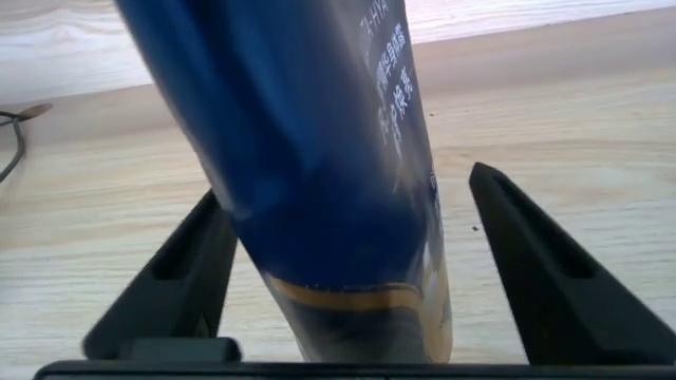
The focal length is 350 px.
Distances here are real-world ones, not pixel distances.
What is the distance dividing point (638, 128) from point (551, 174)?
0.081 metres

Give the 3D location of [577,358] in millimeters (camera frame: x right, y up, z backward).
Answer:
(48, -34, -70)

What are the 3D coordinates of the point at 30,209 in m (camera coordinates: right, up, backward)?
(-0.260, -0.017, -0.291)

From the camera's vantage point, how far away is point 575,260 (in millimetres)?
81

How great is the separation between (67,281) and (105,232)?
0.040m

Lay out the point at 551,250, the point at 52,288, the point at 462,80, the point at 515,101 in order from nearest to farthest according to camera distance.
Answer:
the point at 551,250 → the point at 52,288 → the point at 515,101 → the point at 462,80

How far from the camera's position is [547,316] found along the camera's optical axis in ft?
0.261

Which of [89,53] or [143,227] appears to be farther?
[89,53]

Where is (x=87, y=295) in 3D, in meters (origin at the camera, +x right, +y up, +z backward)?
(-0.155, -0.065, -0.213)

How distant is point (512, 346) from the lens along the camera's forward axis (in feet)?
0.504

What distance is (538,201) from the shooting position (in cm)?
20.8

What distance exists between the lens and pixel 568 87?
0.938 ft

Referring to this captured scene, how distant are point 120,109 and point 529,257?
0.464m

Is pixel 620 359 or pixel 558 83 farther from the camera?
pixel 558 83

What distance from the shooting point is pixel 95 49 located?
1.432 feet

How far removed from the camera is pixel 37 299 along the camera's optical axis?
0.709ft

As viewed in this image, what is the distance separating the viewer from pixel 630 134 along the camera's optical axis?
23.6 centimetres

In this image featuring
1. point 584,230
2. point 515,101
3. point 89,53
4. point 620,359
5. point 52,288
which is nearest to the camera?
point 620,359

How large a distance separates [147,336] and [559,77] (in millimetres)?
348

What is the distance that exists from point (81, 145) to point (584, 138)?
45.8cm

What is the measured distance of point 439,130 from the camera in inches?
10.70

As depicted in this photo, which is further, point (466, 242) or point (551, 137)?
point (551, 137)

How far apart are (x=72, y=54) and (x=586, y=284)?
0.573 m
